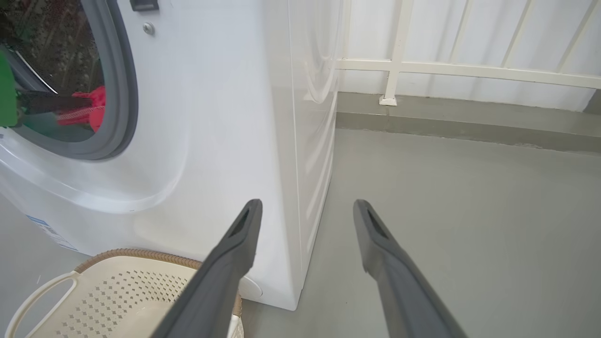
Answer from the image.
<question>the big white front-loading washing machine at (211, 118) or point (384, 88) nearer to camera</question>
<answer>the big white front-loading washing machine at (211, 118)</answer>
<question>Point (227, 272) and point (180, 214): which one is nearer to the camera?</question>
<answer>point (227, 272)</answer>
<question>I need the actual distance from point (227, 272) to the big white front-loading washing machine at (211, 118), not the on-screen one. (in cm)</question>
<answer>15.2 centimeters</answer>
